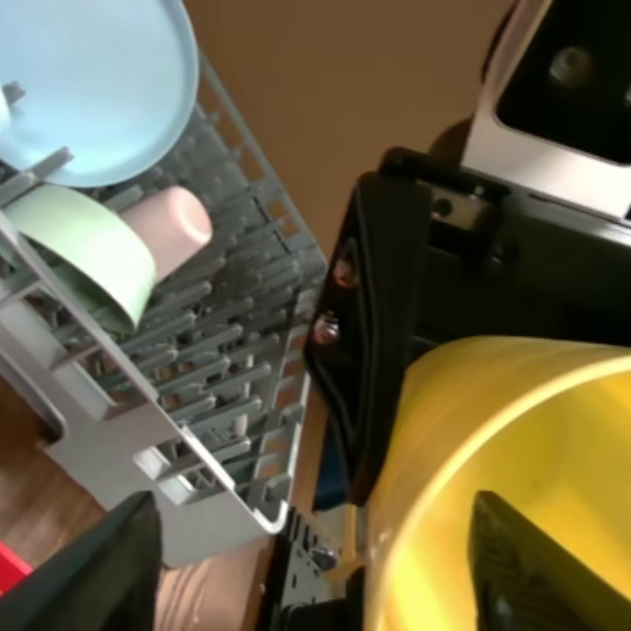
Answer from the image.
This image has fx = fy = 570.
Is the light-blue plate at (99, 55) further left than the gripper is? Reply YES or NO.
YES.
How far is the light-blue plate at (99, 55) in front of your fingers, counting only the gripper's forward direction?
Roughly 16.0 in.
